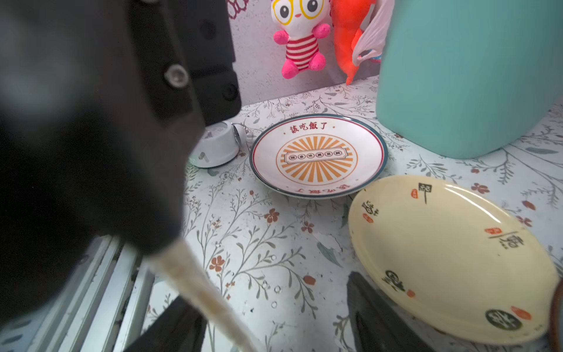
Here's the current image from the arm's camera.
<question>Is the cream plate at (441,249) less than 30 centimeters from the camera? (yes/no)</question>
<answer>yes</answer>
<question>Is the surface at (478,306) less than 7 centimeters from the camera? (yes/no)</question>
<answer>no</answer>
<question>Is the surface at (458,178) less than 50 centimeters from the camera? (yes/no)</question>
<answer>yes</answer>
<question>Is the surface at (297,37) less than 60 centimeters from the camera? (yes/no)</question>
<answer>yes</answer>
